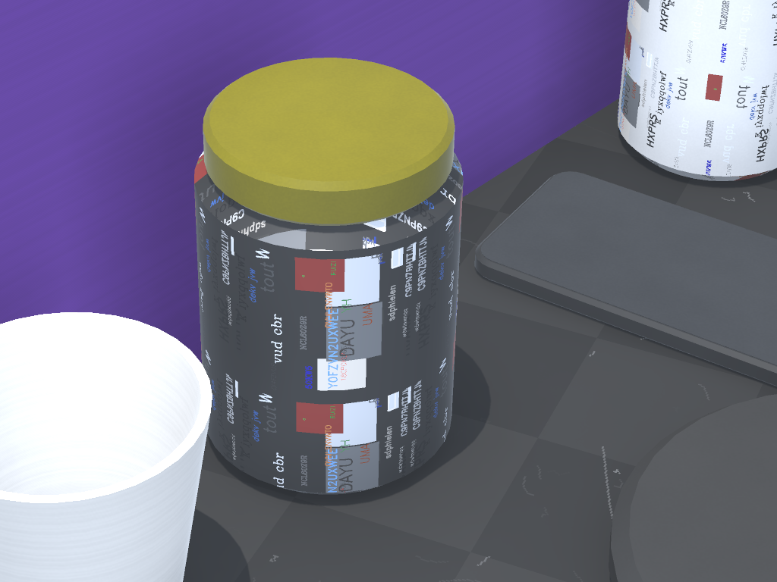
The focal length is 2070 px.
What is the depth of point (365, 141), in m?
0.592
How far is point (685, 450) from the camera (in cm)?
63.7
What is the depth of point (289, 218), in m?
0.582
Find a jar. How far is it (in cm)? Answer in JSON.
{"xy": [328, 273], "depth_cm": 58.7}
